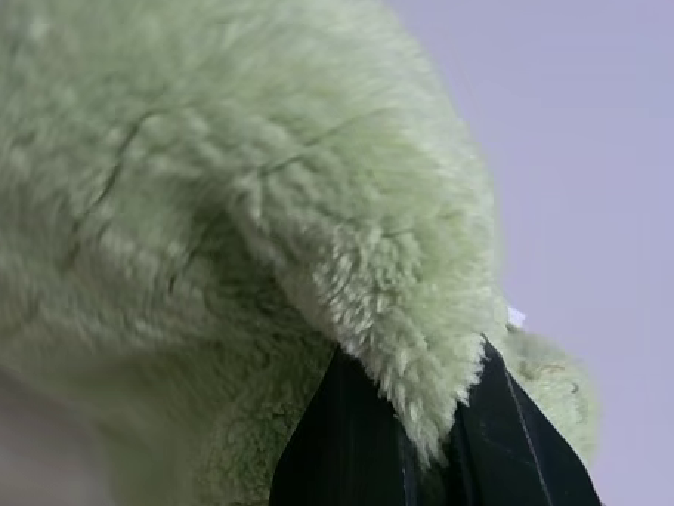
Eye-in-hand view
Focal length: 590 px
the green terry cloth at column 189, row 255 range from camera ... 74 mm
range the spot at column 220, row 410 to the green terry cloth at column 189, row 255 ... 27 mm
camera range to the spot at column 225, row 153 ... 68 mm
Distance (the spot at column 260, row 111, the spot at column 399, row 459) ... 42 mm
